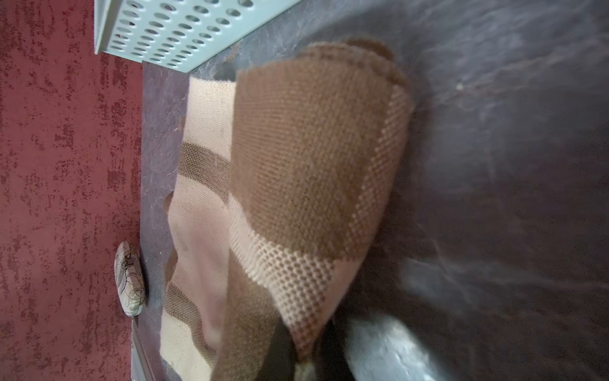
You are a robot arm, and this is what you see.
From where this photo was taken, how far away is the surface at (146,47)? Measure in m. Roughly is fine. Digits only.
0.20
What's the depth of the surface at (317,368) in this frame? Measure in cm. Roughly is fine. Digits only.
6
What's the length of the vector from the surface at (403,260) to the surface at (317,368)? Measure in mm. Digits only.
53
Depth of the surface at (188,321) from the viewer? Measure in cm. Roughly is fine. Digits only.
21
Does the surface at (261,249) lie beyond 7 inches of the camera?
No.
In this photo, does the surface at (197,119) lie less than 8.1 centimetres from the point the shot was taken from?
No.
